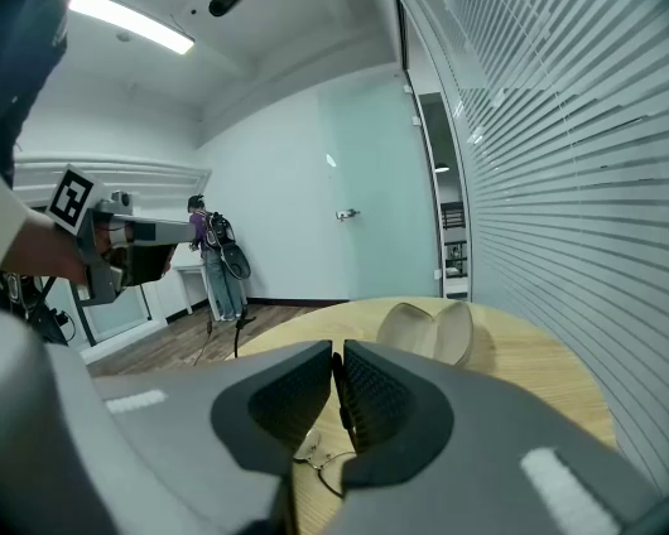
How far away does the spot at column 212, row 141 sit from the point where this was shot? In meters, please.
2.151 m
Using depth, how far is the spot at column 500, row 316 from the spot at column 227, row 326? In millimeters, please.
2315 mm
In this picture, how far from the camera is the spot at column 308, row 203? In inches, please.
72.9 in
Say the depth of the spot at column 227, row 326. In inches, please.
77.2 in
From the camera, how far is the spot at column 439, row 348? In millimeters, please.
259 mm
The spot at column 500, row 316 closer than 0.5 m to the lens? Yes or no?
Yes
